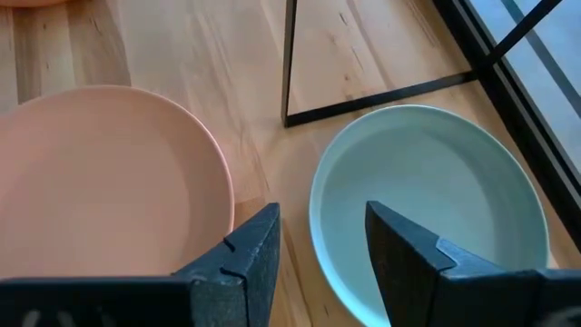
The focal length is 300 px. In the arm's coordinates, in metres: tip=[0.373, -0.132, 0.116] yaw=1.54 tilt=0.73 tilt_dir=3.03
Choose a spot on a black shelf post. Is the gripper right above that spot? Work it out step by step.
Black shelf post: pixel (290, 54)
Where the gripper would land: (297, 247)
Offset right in the image ≈ -0.012 m
Offset up in the image ≈ 0.102 m
Image right, in the arm's axes = (cos(yaw), sin(yaw)) = (cos(1.54), sin(1.54)) = (0.031, 1.000)
Image up, in the arm's axes = (-sin(yaw), cos(yaw)) = (-1.000, 0.031)
Move = offset right × image right + offset up × image up = -0.012 × (0.031, 1.000) + 0.102 × (-1.000, 0.031) = (-0.102, -0.009) m
Goal = tip + move = (0.373, -0.132) + (-0.102, -0.009) = (0.271, -0.141) m
Length of the move = √((-0.102)² + (-0.009)²) = 0.102 m
Lined up (within 0.02 m)? 0.102 ≥ 0.02, so no
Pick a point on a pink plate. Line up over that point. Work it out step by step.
Pink plate: pixel (100, 182)
Where the gripper would land: (297, 247)
Offset right in the image ≈ -0.153 m
Offset up in the image ≈ 0.046 m
Image right, in the arm's axes = (cos(yaw), sin(yaw)) = (cos(1.54), sin(1.54)) = (0.031, 1.000)
Image up, in the arm's axes = (-sin(yaw), cos(yaw)) = (-1.000, 0.031)
Move = offset right × image right + offset up × image up = -0.153 × (0.031, 1.000) + 0.046 × (-1.000, 0.031) = (-0.051, -0.152) m
Goal = tip + move = (0.373, -0.132) + (-0.051, -0.152) = (0.322, -0.284) m
Length of the move = √((-0.051)² + (-0.152)²) = 0.160 m
Lined up already (within 0.02 m)? 0.160 ≥ 0.02, so no
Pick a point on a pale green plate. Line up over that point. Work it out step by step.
Pale green plate: pixel (427, 209)
Where the gripper would land: (297, 247)
Offset right in the image ≈ 0.108 m
Offset up in the image ≈ 0.032 m
Image right, in the arm's axes = (cos(yaw), sin(yaw)) = (cos(1.54), sin(1.54)) = (0.031, 1.000)
Image up, in the arm's axes = (-sin(yaw), cos(yaw)) = (-1.000, 0.031)
Move = offset right × image right + offset up × image up = 0.108 × (0.031, 1.000) + 0.032 × (-1.000, 0.031) = (-0.029, 0.109) m
Goal = tip + move = (0.373, -0.132) + (-0.029, 0.109) = (0.344, -0.023) m
Length of the move = √((-0.029)² + 0.109²) = 0.113 m
Lined up already (within 0.02 m)? 0.113 ≥ 0.02, so no
